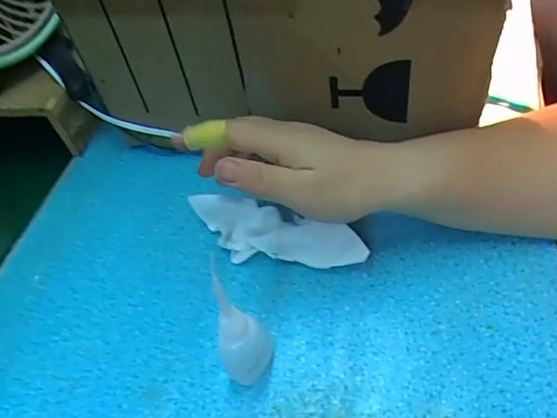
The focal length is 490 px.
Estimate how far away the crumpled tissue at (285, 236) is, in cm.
37.1
